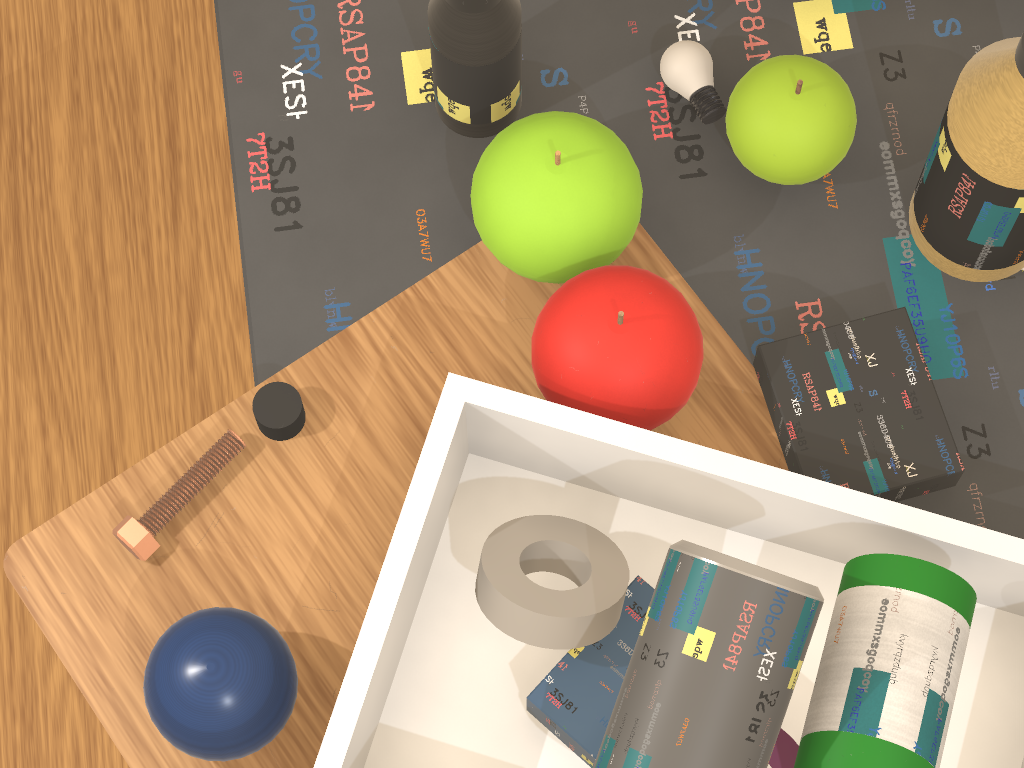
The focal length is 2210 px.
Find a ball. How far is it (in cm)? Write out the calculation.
Position in the image: (220, 684)
Edges: (143, 684), (297, 684)
Span in pixels = 297 - 143 = 154 px
Real span: about 6.6 cm
Depth = focal length * real span / span in pixels = 2210 * 6.6 / 154 = 94.7 cm
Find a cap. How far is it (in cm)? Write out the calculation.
Position in the image: (279, 411)
Edges: (271, 383), (287, 439)
Span in pixels = sqrt((287 - 271)^2 + (439 - 383)^2) = 58 px
Real span: about 2.7 cm
Depth = focal length * real span / span in pixels = 2210 * 2.7 / 58 = 102.9 cm
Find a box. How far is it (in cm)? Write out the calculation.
Position in the image: (860, 408)
Edges: (779, 441), (935, 389)
Span in pixels = sqrt((935 - 779)^2 + (441 - 389)^2) = 164 px
Real span: about 7.6 cm
Depth = focal length * real span / span in pixels = 2210 * 7.6 / 164 = 102.4 cm
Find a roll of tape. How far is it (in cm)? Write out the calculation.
Position in the image: (542, 606)
Edges: (479, 564), (623, 600)
Span in pixels = sqrt((623 - 479)^2 + (600 - 564)^2) = 148 px
Real span: about 6.4 cm
Depth = focal length * real span / span in pixels = 2210 * 6.4 / 148 = 95.6 cm
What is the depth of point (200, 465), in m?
1.019
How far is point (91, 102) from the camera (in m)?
1.779
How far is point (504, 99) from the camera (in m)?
1.061
